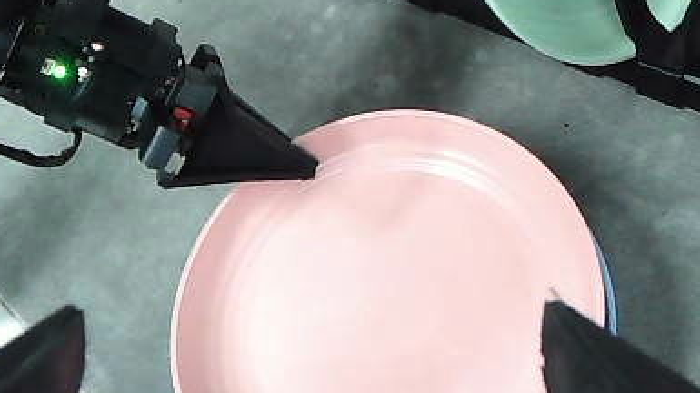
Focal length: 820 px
Can you tell me whether moving the gripper 20 inches forward would bring its fingertips beyond the pink plate @ [390, 321]?
Answer: Yes
In the picture, do the jaws of the gripper sit to the left or to the right of the pink plate @ [390, 321]?
Answer: Left
